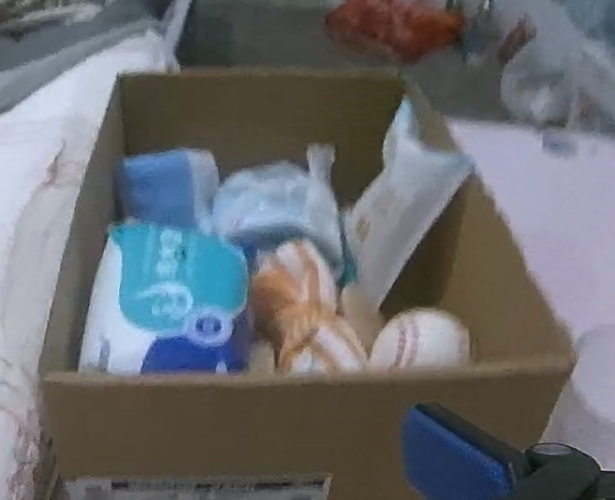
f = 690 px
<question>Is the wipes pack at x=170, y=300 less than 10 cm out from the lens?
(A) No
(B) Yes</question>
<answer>A</answer>
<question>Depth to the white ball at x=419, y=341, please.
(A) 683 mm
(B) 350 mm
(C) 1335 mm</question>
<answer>B</answer>
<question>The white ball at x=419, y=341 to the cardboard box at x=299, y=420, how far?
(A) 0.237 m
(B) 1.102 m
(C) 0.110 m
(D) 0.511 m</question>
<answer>C</answer>
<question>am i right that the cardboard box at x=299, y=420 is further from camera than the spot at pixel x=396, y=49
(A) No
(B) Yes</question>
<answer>A</answer>
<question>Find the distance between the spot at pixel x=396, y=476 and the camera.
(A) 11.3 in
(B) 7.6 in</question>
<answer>A</answer>
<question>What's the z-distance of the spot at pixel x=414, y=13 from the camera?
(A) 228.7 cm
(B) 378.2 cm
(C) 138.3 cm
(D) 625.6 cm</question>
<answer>A</answer>
